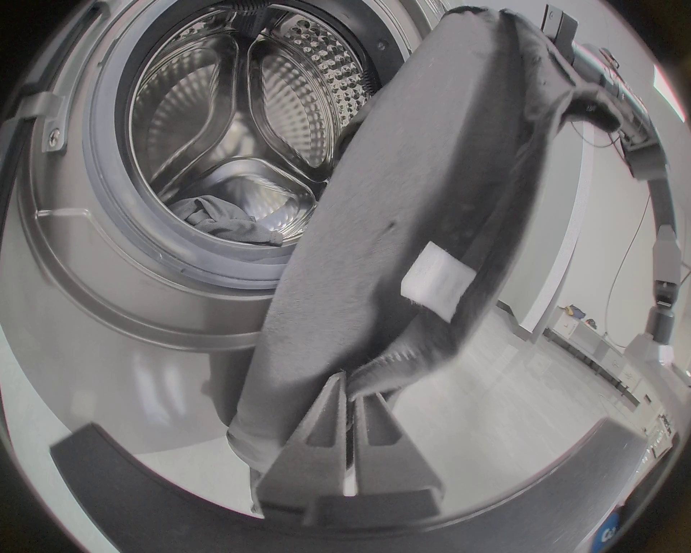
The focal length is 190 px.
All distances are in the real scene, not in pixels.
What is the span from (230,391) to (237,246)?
17.6 cm

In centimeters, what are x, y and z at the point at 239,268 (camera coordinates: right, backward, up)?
(-9.0, -14.7, 0.6)

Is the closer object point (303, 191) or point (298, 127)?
point (298, 127)

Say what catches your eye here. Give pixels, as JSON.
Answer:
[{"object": "dark grey garment", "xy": [402, 216]}]

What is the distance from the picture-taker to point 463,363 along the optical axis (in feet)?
2.250

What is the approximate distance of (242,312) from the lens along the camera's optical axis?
0.161 meters

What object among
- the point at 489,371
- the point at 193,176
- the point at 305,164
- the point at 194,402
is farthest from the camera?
the point at 489,371

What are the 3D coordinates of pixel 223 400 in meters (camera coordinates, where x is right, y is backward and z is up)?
(-0.151, -0.180, -0.156)

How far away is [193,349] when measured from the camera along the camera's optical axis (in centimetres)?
13.5

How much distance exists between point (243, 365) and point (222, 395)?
0.181ft

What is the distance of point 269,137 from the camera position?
12.71 inches

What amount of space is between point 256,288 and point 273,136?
0.360 meters

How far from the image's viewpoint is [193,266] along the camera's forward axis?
0.382 feet

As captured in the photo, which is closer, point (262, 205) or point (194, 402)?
point (194, 402)

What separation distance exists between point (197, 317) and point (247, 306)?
4.7cm

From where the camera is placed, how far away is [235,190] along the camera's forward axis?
35.5cm

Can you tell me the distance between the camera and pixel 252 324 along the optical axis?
6.85 inches

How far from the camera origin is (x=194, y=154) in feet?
0.833
